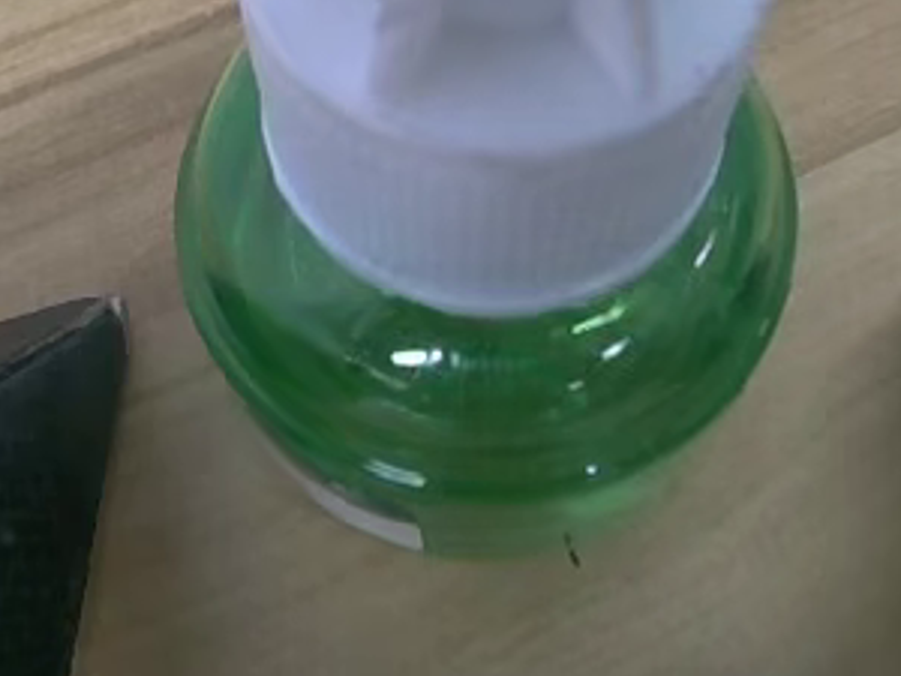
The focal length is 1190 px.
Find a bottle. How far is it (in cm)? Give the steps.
Location: (485, 202)
Endpoints: (247, 36), (755, 36)
Apparent span = 755 - 247 = 508 px
True span ≈ 2.5 cm
Distance = focal length · true span / apparent span = 1190 · 2.5 / 508 = 5.9 cm
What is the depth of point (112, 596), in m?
0.095
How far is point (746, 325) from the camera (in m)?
0.084
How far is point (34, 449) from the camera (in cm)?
7.8
